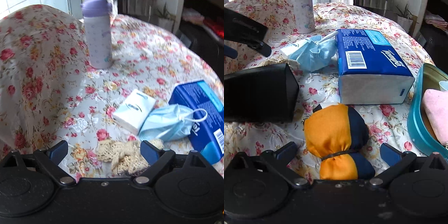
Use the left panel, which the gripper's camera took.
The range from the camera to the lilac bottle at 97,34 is 25.3 cm.
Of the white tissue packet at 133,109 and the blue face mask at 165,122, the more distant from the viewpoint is the white tissue packet.
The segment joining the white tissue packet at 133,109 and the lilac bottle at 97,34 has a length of 18.8 cm.
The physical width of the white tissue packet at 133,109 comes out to 5.0 cm.
